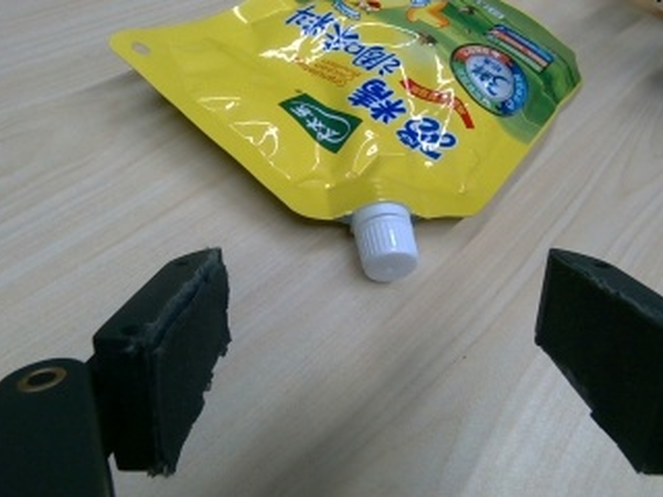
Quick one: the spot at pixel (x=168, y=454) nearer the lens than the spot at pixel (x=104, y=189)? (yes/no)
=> yes
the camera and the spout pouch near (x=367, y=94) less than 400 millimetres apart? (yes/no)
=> yes
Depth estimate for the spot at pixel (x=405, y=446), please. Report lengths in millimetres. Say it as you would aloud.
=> one hundred thirty-six millimetres
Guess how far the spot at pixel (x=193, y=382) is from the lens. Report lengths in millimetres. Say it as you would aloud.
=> seventy-nine millimetres
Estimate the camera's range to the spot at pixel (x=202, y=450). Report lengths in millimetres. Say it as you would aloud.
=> one hundred twenty-nine millimetres
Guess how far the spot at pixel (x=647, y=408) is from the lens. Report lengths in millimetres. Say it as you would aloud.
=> sixty-eight millimetres
